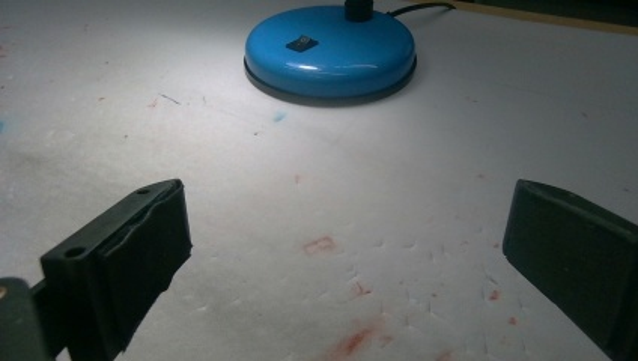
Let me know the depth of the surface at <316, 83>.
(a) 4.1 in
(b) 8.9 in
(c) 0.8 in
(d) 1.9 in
(b)
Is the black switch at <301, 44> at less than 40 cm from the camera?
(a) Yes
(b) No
(a)
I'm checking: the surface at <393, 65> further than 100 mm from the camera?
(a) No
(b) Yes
(b)
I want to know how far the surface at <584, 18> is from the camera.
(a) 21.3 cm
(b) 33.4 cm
(b)
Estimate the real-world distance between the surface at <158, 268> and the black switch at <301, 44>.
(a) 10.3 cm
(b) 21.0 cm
(b)
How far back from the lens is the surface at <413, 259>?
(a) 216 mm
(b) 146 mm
(b)
